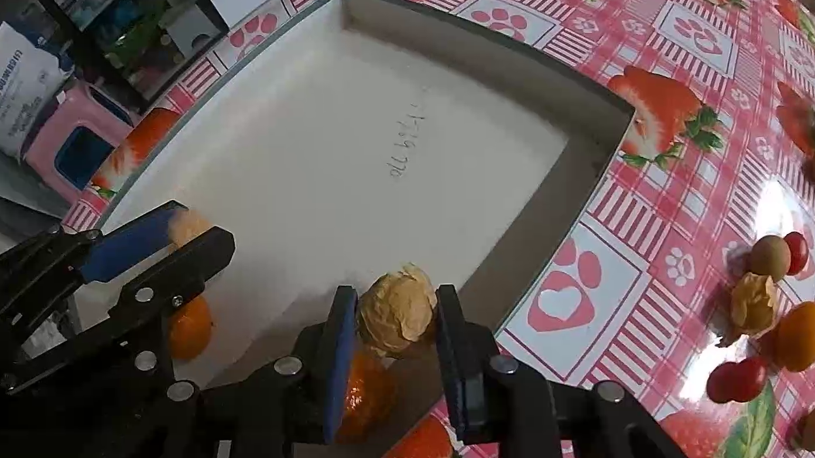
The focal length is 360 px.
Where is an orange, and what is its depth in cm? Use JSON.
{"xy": [189, 337], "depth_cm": 13.9}
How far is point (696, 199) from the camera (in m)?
0.140
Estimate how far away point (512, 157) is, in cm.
17.0
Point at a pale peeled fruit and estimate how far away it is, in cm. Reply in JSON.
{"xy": [397, 307], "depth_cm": 10.4}
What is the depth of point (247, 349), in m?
0.157
